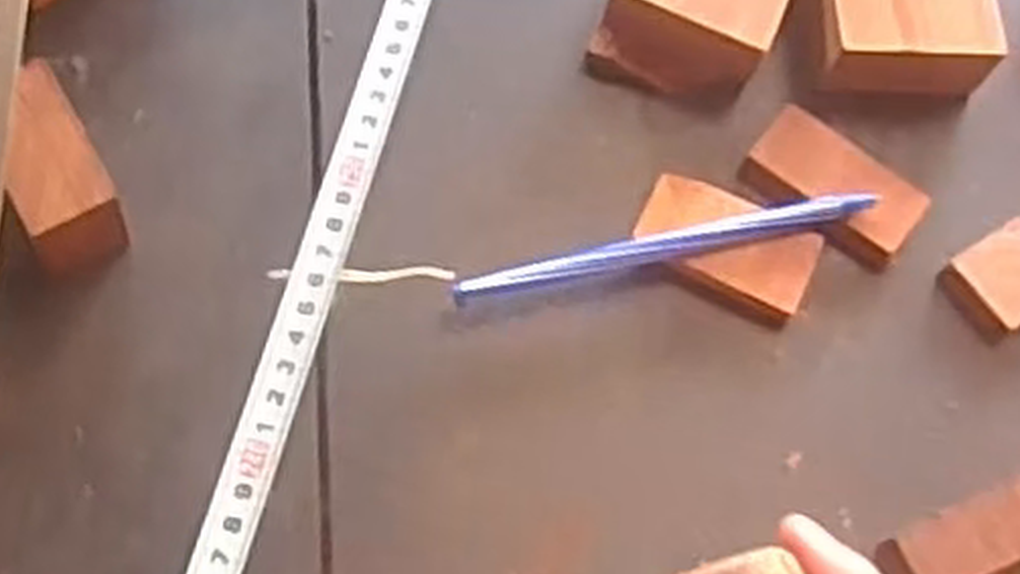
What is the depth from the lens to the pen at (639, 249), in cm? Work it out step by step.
Opposite edges: (453, 294), (877, 201)
Physical size across the line of sight ≈ 13.6 cm
Apparent size = sqrt((877 - 453)^2 + (294 - 201)^2) = 434 px
Focal length ≈ 1360 px
Depth = focal length * physical size / apparent size = 1360 * 13.6 / 434 = 42.6 cm
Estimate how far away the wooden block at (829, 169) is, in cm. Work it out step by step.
Opposite edges: (760, 135), (909, 237)
Physical size across the line of sight ≈ 5.8 cm
Apparent size = sqrt((909 - 760)^2 + (237 - 135)^2) = 181 px
Depth = focal length * physical size / apparent size = 1360 * 5.8 / 181 = 43.6 cm
